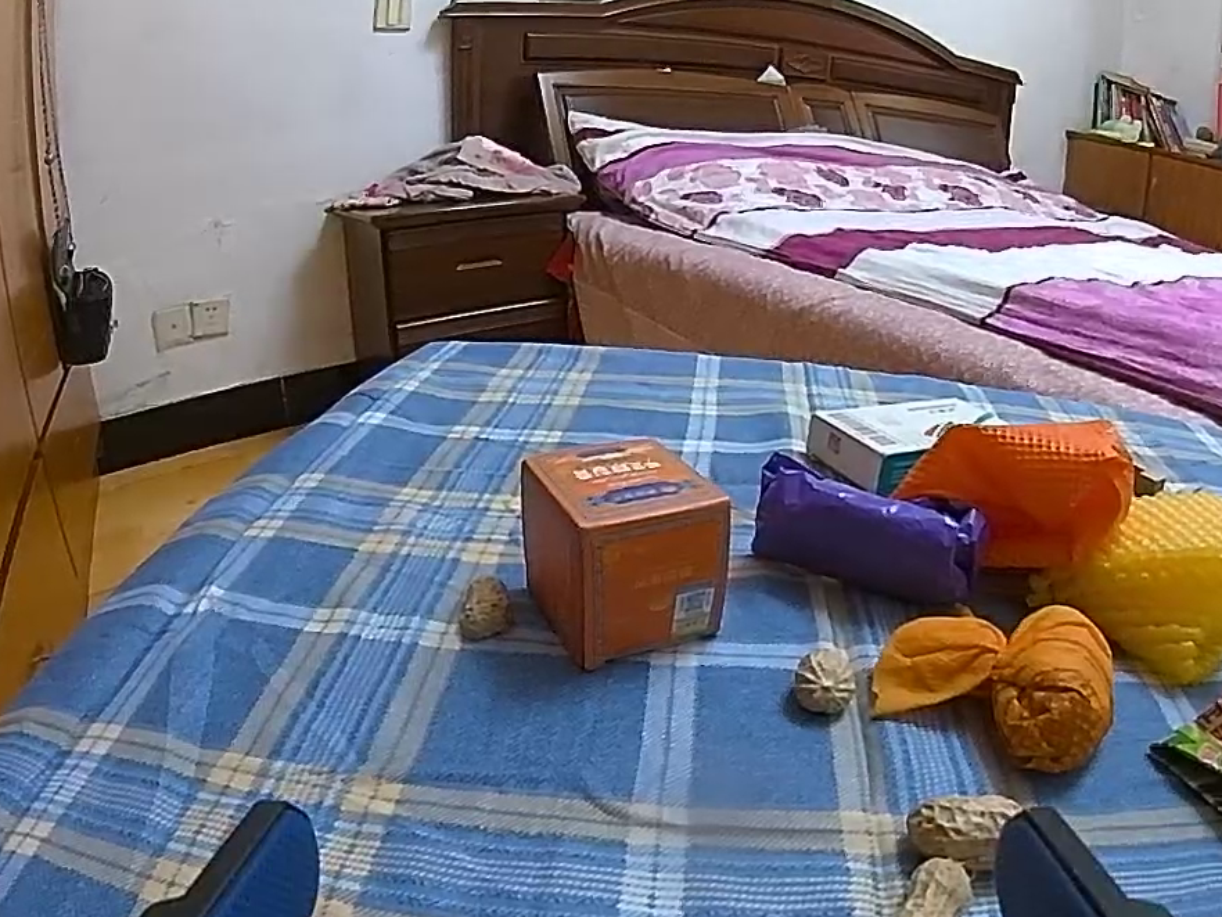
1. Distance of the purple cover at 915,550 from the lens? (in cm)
25.0 centimetres.
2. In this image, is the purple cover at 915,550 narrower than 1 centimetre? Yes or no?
No.
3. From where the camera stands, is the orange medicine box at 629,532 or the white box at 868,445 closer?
The orange medicine box.
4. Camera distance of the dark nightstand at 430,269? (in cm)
157.5 centimetres.
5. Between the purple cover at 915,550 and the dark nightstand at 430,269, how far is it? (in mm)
1548 millimetres.
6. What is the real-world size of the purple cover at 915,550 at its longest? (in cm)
7.1 centimetres.
